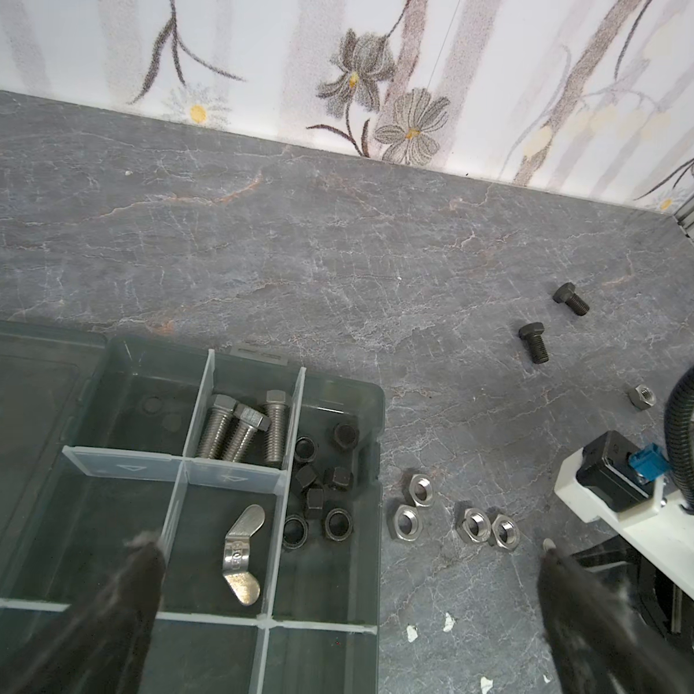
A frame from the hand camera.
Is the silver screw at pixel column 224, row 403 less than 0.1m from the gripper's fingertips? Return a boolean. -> false
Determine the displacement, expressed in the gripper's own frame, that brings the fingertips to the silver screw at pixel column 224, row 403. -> left: 0.090m, down: 0.077m, forward: 0.175m
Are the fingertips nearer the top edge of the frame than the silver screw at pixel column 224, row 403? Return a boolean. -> false
